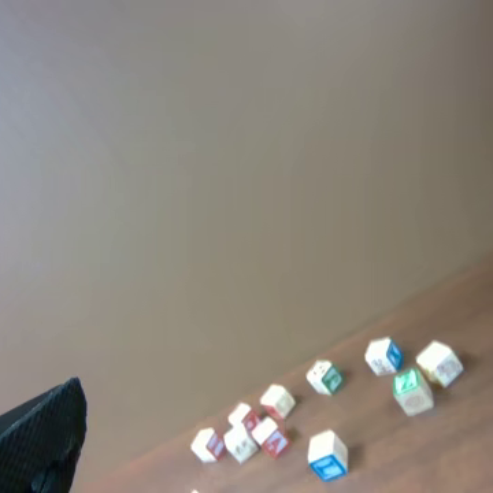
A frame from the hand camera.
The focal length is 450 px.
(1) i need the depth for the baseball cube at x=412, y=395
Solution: Approximately 17.9 inches.
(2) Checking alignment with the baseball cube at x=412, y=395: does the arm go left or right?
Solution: Right.
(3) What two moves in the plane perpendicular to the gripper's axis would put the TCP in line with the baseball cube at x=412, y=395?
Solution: Right: 4.4 inches; down: 10.1 inches.
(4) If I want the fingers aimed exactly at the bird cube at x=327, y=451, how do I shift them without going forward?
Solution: Right: 1.0 inches; down: 12.0 inches.
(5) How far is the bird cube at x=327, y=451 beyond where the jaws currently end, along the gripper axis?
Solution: Approximately 9.8 inches.
